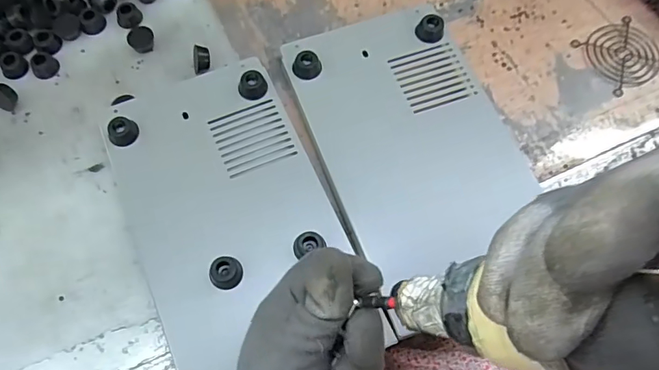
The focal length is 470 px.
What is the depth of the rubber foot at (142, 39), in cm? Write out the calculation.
Opposite edges: (126, 39), (154, 39)
Actual span ≈ 2.6 cm
Apparent span = 154 - 126 = 28 px
Depth = focal length · actual span / apparent span = 470 · 2.6 / 28 = 43.6 cm
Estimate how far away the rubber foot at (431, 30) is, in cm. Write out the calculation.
Opposite edges: (430, 14), (430, 43)
Actual span ≈ 2.6 cm
Apparent span = 43 - 14 = 29 px
Depth = focal length · actual span / apparent span = 470 · 2.6 / 29 = 42.1 cm
